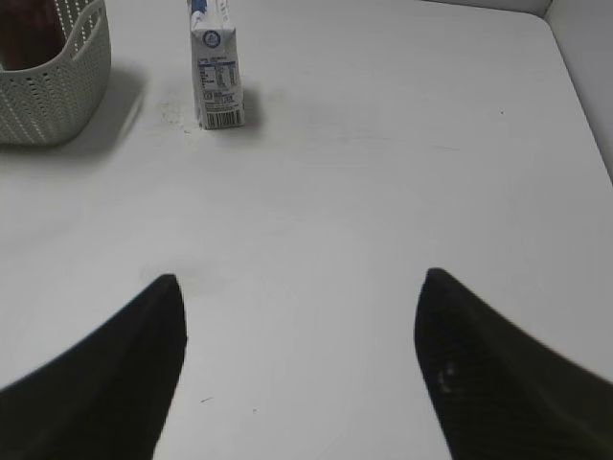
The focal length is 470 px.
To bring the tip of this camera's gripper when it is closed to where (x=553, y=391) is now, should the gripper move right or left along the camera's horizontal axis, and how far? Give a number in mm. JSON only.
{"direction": "right", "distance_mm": 37}

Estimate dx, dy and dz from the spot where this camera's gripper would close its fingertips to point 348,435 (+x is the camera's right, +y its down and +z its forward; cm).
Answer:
(2.6, 11.3, 17.2)

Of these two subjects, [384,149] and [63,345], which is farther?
[384,149]

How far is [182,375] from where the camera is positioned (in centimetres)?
31.1

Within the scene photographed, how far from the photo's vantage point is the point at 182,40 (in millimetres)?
552

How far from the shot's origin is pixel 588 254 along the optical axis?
1.273ft

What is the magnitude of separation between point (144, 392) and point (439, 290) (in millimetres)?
65

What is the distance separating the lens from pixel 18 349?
31.6 centimetres

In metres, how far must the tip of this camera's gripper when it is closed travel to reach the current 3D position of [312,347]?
0.217

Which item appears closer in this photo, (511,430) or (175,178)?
(511,430)

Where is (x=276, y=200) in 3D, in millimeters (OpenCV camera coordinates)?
(-28, -10, 408)

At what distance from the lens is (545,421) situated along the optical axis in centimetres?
6.3

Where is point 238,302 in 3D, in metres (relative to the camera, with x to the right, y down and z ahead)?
(-0.052, 0.066, 0.346)

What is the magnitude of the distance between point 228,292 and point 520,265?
9.12 inches

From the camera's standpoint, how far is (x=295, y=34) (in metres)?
0.572

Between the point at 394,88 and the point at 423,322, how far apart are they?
43.7 centimetres

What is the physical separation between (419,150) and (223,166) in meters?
0.187

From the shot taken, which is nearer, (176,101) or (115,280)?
(115,280)

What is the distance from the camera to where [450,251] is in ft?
1.259

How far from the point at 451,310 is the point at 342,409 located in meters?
0.232

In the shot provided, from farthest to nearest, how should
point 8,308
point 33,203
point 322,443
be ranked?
point 33,203 → point 8,308 → point 322,443

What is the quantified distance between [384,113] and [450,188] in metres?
0.113

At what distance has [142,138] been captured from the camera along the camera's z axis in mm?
449

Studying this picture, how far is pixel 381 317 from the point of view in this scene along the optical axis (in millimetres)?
344

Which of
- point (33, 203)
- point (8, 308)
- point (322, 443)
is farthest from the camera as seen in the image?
point (33, 203)

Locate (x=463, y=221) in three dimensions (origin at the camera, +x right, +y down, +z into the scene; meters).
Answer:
(0.132, 0.008, 0.404)

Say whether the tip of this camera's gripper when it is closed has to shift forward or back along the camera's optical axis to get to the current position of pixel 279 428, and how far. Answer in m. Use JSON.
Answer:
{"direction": "forward", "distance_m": 0.173}
